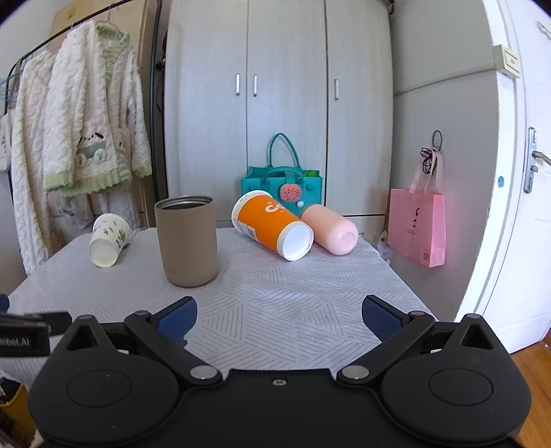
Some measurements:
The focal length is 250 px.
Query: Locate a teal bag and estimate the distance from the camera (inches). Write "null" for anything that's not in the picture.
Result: (280,186), 35 in
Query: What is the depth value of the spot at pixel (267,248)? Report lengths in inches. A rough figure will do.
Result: 16 in
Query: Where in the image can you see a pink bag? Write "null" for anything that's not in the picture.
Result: (416,227)
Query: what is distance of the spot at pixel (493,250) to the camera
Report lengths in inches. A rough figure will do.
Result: 24 in
